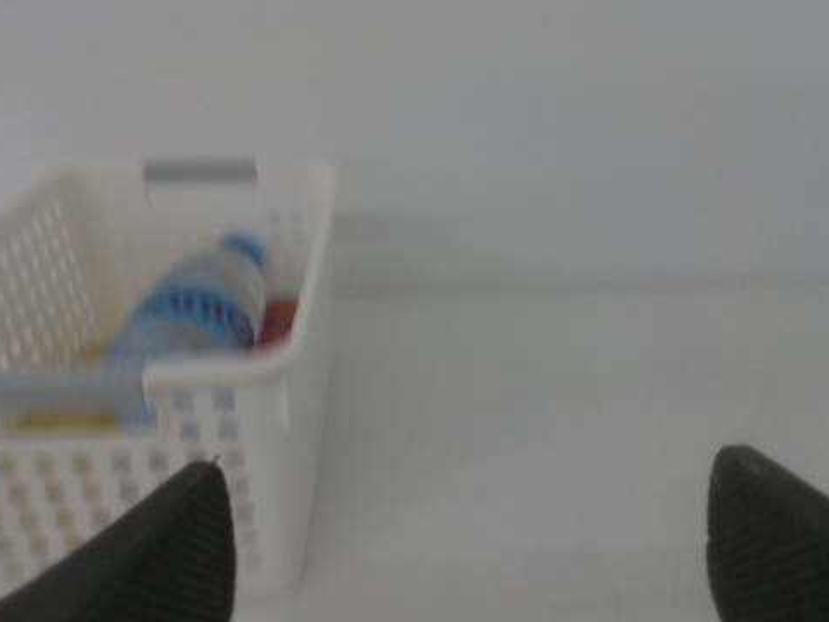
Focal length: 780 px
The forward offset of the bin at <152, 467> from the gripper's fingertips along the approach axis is 0.18 metres.
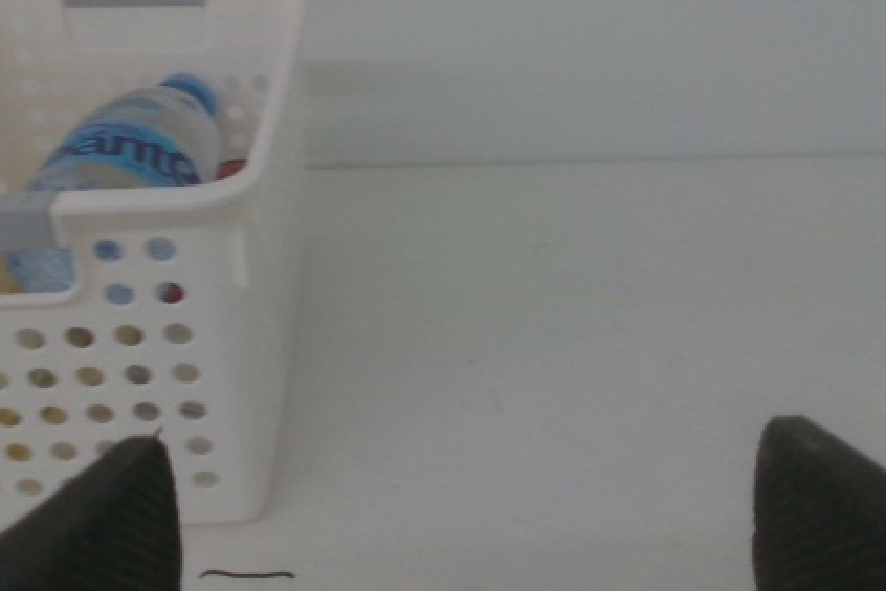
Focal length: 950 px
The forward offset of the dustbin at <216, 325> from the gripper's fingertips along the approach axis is 0.17 metres.
